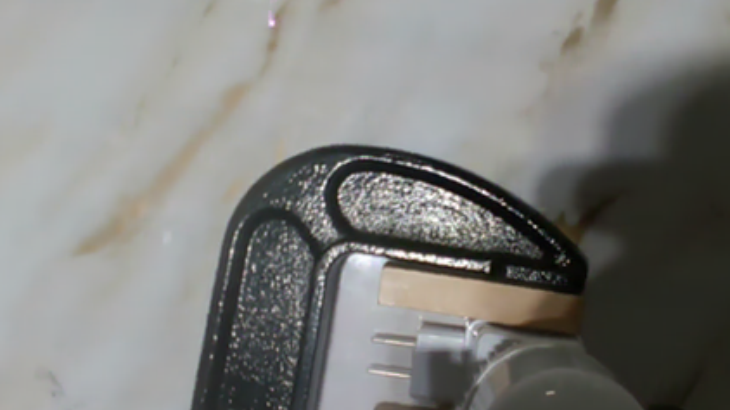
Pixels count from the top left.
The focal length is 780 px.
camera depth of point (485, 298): 11.1 inches
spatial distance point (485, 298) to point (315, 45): 4.8 inches
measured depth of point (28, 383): 12.7 inches
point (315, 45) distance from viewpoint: 12.5 inches
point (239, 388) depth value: 11.9 inches
